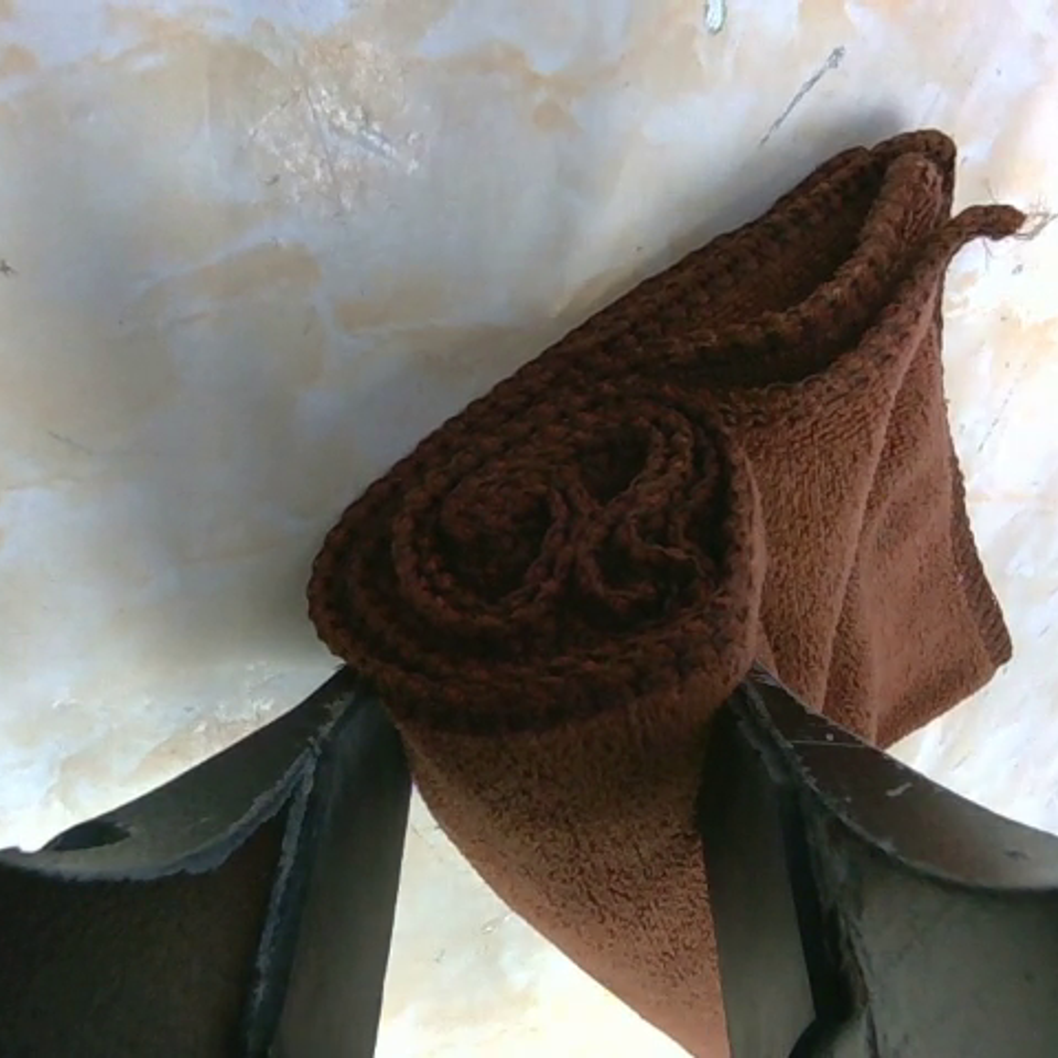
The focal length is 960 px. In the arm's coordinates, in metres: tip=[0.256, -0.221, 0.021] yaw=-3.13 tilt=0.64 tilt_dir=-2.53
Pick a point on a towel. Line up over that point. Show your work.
Towel: at (679, 516)
Spot straight below the gripper: (549, 652)
Offset right in the image ≈ 0.008 m
Offset up in the image ≈ 0.030 m
Image right, in the arm's axes = (cos(yaw), sin(yaw)) = (cos(-3.13), sin(-3.13)) = (-1.000, -0.012)
Image up, in the arm's axes = (-sin(yaw), cos(yaw)) = (0.012, -1.000)
Move = offset right × image right + offset up × image up = 0.008 × (-1.000, -0.012) + 0.030 × (0.012, -1.000) = (-0.008, -0.030) m
New position = tip + move = (0.256, -0.221) + (-0.008, -0.030) = (0.248, -0.251) m
Distance to move = √((-0.008)² + (-0.030)²) = 0.031 m
Lined up before moving (within 0.02 m)? 0.031 ≥ 0.02, so no
